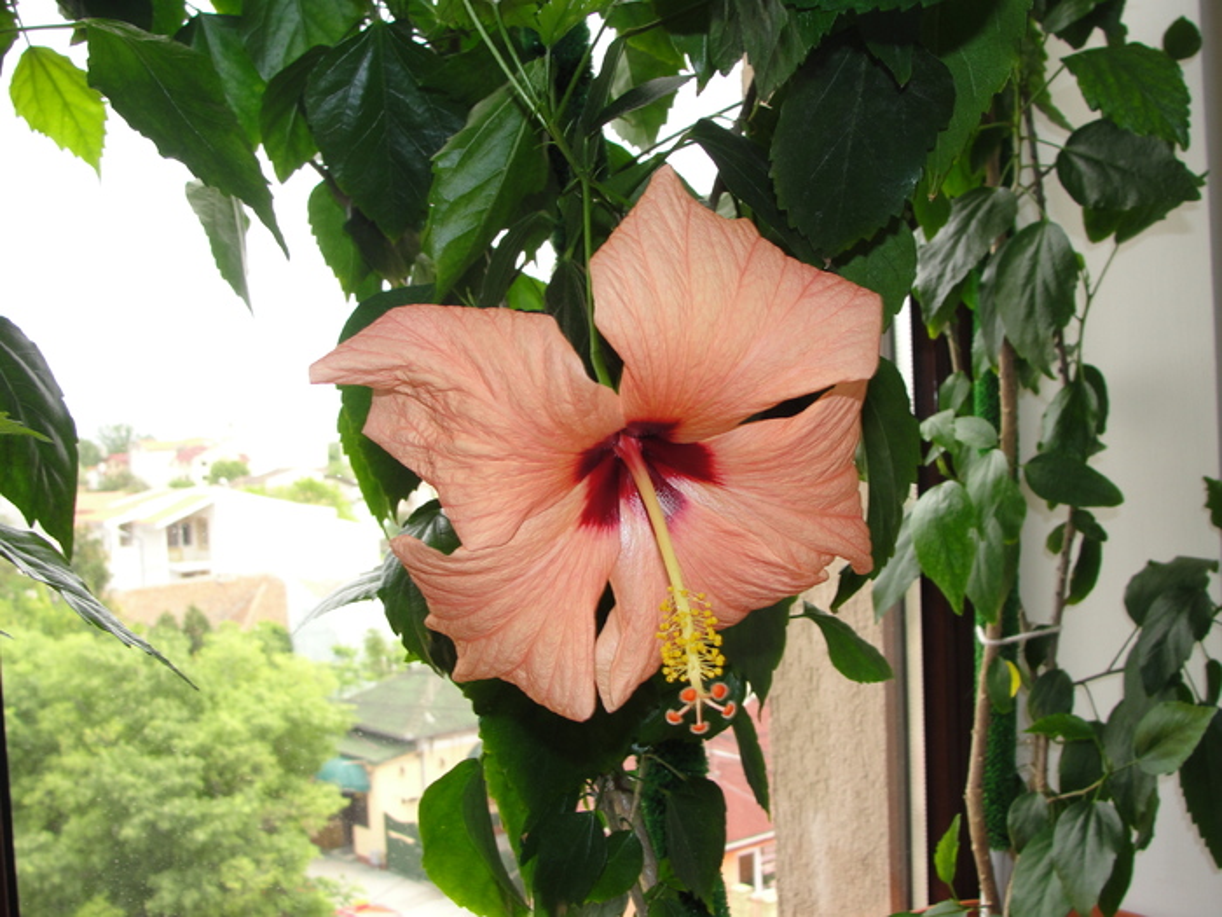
Query: Along the viewing direction, how far away is the spot at (381, 201)? Tell me briefly.
Result: About 44.7 cm from the camera.
Query: Which is closest to the camera between the pink petal @ (479, 407) and the spot at (929, 96)? Answer in a sentence.
Result: That would be the pink petal @ (479, 407).
Query: What's the camera's distance to the large glossy leaf @ (178, 109)? Tell me briefly.
Result: 44.9 cm from the camera.
